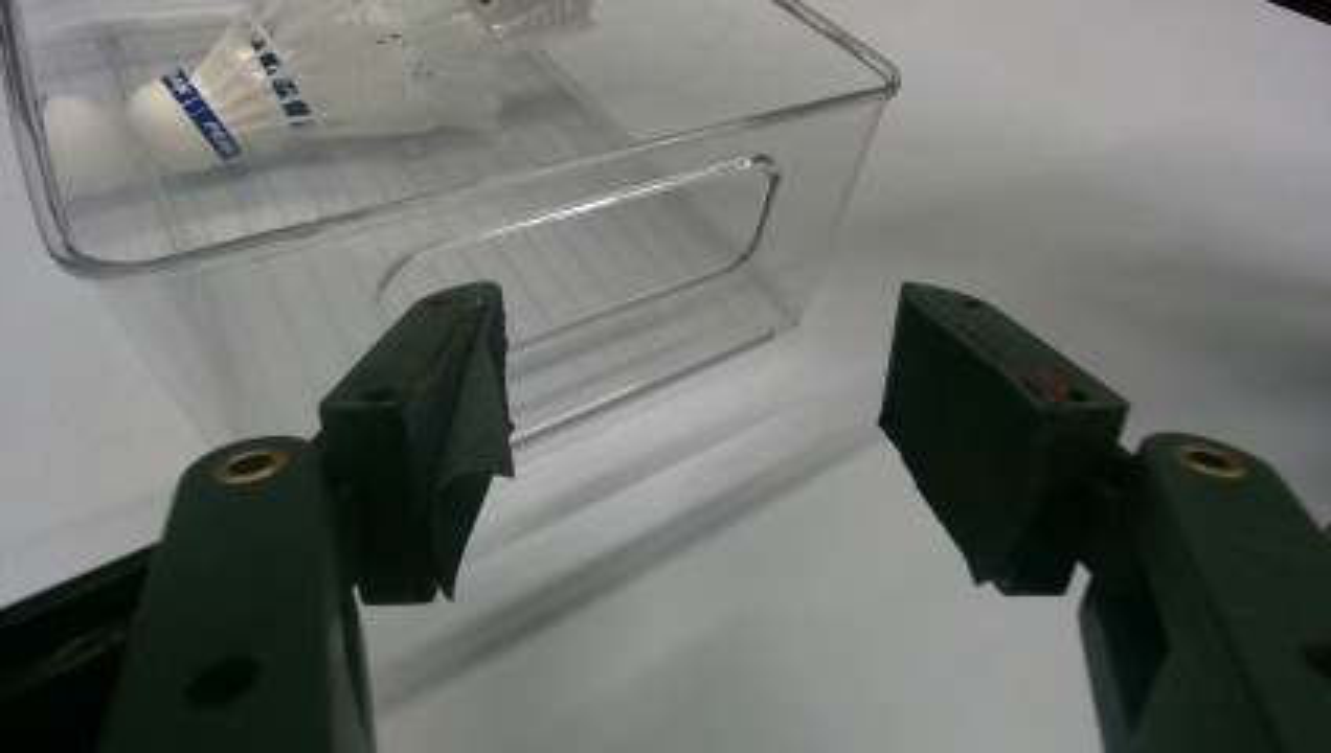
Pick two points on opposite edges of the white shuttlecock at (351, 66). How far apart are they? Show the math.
Real size ~ 13.0 cm
Edges: (131, 100), (550, 36)
Size in the image = sqrt((550 - 131)**2 + (100 - 36)**2) = 424 px
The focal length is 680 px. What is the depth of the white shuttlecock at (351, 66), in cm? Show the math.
Distance = focal length * real size / size in the image = 680 * 13.0 / 424 = 20.8 cm
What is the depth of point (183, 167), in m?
0.209
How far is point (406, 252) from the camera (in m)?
0.106
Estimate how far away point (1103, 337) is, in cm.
22.2
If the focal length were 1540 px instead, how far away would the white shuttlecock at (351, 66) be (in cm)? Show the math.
Distance = focal length * real size / size in the image = 1540 * 13.0 / 424 = 47.2 cm
